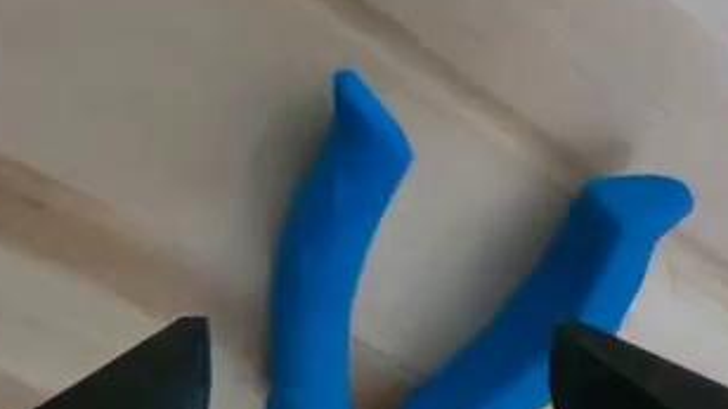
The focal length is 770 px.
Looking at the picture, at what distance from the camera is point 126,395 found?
7.7 centimetres

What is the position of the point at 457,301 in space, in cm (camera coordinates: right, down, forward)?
(1.9, 2.0, 16.0)

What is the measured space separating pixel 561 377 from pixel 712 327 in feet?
0.285

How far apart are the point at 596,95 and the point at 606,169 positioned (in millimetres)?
16

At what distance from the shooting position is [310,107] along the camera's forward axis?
5.34 inches

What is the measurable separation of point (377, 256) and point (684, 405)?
7.9 centimetres

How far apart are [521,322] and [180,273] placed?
6.7cm

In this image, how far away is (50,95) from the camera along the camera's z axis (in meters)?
0.127

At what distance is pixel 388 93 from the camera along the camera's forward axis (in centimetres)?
13.7

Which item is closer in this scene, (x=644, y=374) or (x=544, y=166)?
(x=644, y=374)

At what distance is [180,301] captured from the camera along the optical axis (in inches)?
5.86

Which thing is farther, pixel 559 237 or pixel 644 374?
pixel 559 237

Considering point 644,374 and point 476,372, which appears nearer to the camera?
point 644,374

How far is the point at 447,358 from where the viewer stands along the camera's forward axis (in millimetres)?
166

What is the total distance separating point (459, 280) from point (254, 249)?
0.043 meters

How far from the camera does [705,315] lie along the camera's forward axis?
0.568 ft

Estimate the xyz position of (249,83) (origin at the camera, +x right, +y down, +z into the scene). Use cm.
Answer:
(-2.0, -2.1, 13.2)

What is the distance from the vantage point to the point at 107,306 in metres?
0.146

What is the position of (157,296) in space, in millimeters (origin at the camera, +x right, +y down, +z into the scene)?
(-41, 18, 147)

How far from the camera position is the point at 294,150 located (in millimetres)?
139

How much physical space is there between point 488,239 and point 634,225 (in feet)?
0.095
